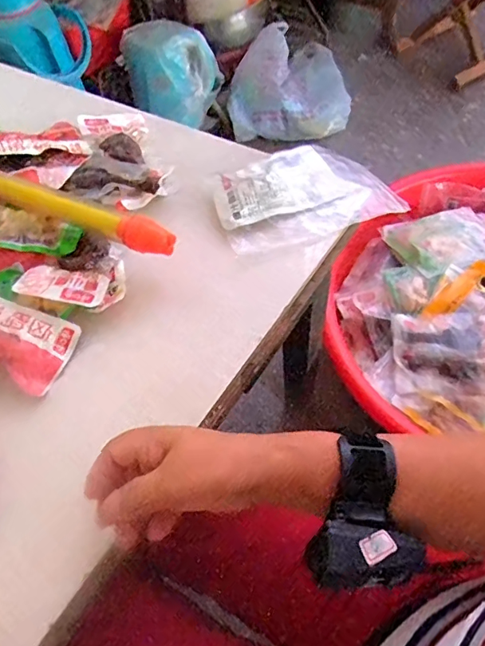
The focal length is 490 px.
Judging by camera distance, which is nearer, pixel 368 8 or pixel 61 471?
pixel 61 471

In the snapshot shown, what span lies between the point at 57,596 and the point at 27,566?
0.099 feet

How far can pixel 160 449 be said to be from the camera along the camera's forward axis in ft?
0.995

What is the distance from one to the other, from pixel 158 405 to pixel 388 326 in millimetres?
465

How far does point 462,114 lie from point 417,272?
68.6 centimetres

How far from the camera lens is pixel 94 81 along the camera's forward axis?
1.154 meters

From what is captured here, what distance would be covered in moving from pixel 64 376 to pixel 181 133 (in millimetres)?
333

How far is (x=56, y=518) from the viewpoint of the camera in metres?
0.362

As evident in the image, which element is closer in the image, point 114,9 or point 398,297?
point 398,297

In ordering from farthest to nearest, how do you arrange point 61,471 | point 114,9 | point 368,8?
point 368,8 > point 114,9 > point 61,471

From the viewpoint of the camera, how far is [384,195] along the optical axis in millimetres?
522

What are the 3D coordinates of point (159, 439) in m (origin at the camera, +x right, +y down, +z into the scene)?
(-0.053, 0.073, 0.309)

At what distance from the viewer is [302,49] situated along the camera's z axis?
1.309 metres

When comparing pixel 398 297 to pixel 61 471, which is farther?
pixel 398 297

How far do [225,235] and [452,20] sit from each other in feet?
3.906

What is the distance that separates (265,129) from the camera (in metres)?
1.232

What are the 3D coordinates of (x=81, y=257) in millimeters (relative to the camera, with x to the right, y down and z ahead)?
(-158, -65, 481)

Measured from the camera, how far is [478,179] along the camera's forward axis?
35.30 inches

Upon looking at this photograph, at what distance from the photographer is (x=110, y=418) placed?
0.415 m

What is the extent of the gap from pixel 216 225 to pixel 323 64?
3.318 ft

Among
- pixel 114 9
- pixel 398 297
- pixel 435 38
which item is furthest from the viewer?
pixel 435 38

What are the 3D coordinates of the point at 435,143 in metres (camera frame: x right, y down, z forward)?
(0.496, -0.461, 1.254)

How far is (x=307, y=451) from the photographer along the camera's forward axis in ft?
1.023
